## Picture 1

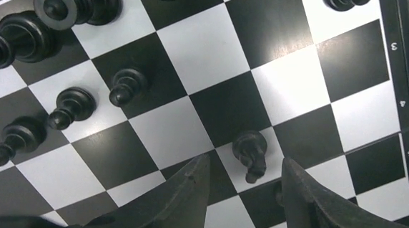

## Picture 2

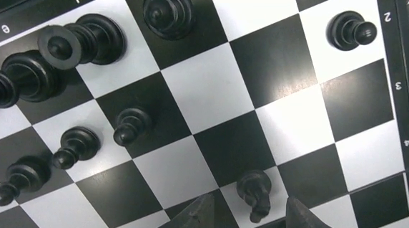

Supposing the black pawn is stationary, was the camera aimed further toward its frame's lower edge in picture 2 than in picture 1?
no
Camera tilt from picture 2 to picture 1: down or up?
down
